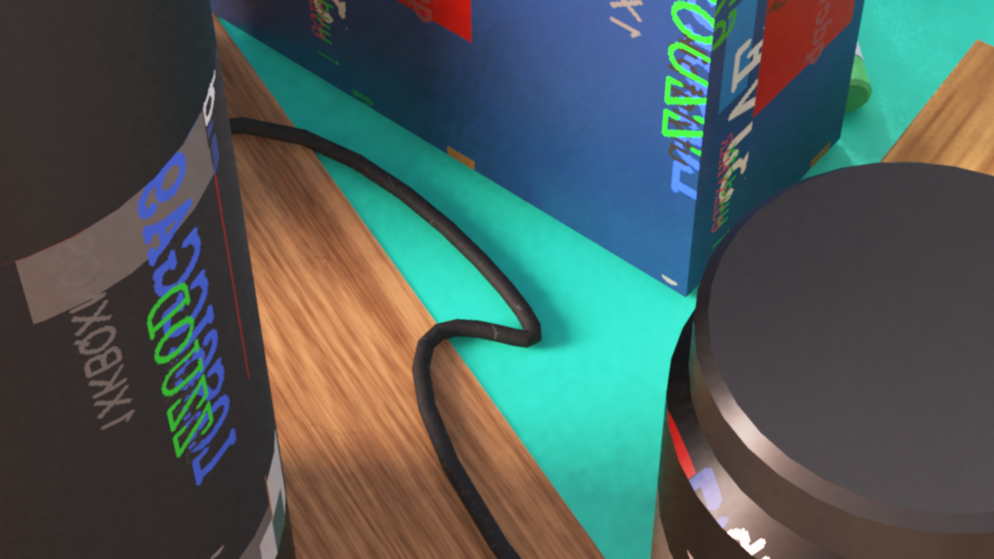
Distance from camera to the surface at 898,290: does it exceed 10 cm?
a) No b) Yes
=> b
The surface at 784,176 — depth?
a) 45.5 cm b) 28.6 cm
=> a
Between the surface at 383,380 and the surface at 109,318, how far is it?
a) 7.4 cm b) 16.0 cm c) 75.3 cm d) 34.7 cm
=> b
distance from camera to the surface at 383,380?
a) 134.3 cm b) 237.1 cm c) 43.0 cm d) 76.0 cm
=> c
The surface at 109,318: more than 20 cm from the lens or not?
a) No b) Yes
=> b
